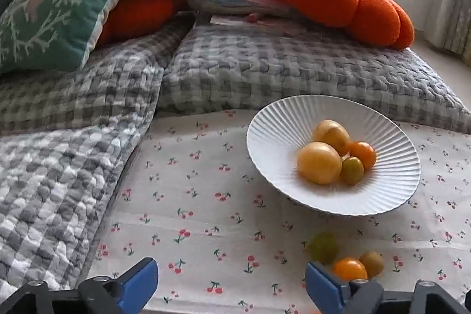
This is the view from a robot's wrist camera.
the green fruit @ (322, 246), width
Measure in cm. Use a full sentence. A grasp on the green fruit @ (322, 246) requires a jaw opening of about 2.8 cm.
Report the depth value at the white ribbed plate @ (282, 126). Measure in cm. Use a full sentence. In camera coordinates, the white ribbed plate @ (282, 126) has a depth of 37.2 cm.
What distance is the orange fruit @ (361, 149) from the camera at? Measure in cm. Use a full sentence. The range from the camera to the orange fruit @ (361, 149) is 33.1 cm.
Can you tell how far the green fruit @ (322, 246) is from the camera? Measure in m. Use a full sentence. The camera is separated from the green fruit @ (322, 246) by 0.268 m.
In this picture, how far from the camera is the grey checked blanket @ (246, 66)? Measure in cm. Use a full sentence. The range from the camera to the grey checked blanket @ (246, 66) is 41.9 cm.
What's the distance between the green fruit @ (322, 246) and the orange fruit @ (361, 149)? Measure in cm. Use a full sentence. The green fruit @ (322, 246) and the orange fruit @ (361, 149) are 13.7 cm apart.
